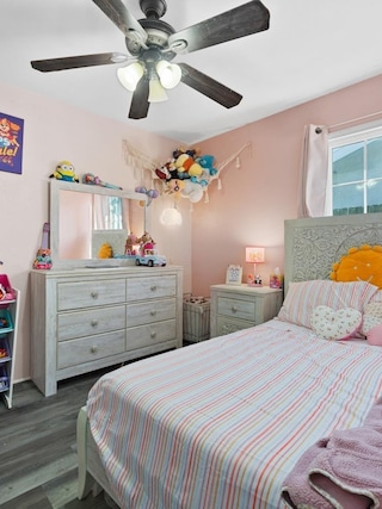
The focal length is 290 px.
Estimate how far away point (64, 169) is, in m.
2.76
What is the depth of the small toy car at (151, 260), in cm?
319.7
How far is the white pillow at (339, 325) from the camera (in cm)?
191.4
